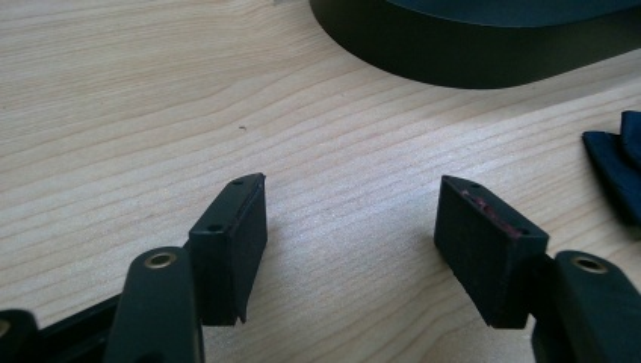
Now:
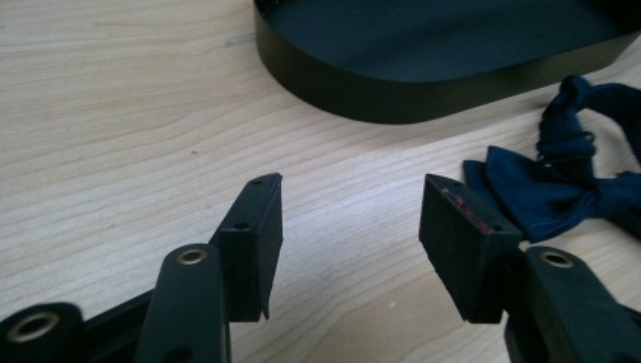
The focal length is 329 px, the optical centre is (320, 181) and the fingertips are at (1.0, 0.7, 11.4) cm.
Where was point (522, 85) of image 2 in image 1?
out of view
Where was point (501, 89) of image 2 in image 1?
[625, 39]
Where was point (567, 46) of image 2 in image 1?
out of view
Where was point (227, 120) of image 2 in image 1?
[280, 88]
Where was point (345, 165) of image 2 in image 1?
[427, 141]
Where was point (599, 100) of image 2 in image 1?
out of view
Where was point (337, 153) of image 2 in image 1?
[416, 126]
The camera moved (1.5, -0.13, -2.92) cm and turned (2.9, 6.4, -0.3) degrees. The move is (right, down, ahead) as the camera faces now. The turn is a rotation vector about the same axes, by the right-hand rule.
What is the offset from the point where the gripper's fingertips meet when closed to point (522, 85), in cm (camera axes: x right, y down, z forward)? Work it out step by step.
In image 1: out of view, so can't triangulate
Depth by eye: about 19.7 cm
Right of the camera = (x - centre x) * depth / focal length = (522 - 320) * 19.7 / 329 = 12.1 cm
Down from the camera = (y - centre y) * depth / focal length = (85 - 181) * 19.7 / 329 = -5.7 cm
Offset = (right, down, depth) - fingertips = (12.1, -5.7, 19.7) - (1.0, 0.7, 11.4) = (11.1, -6.4, 8.3) cm
Between the fingers? no
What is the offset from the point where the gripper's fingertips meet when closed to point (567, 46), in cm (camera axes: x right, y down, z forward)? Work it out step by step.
In image 1: out of view, so can't triangulate
Depth by eye: about 24.2 cm
Right of the camera: about 18.4 cm
Down from the camera: about -10.1 cm
Offset = (right, down, depth) - fingertips = (18.4, -10.1, 24.2) - (1.0, 0.7, 11.4) = (17.4, -10.8, 12.8) cm
Between the fingers? no
